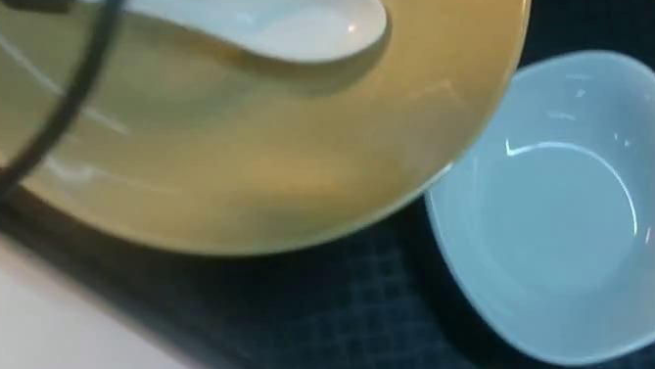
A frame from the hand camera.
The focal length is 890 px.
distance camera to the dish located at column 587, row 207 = 402 millimetres.
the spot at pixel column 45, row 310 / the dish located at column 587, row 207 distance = 242 millimetres.
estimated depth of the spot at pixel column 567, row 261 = 394 millimetres.
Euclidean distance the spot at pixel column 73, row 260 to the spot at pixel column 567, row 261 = 215 millimetres.
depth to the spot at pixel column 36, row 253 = 383 millimetres.
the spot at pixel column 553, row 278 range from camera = 392 millimetres.
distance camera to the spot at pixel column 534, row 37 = 426 millimetres.
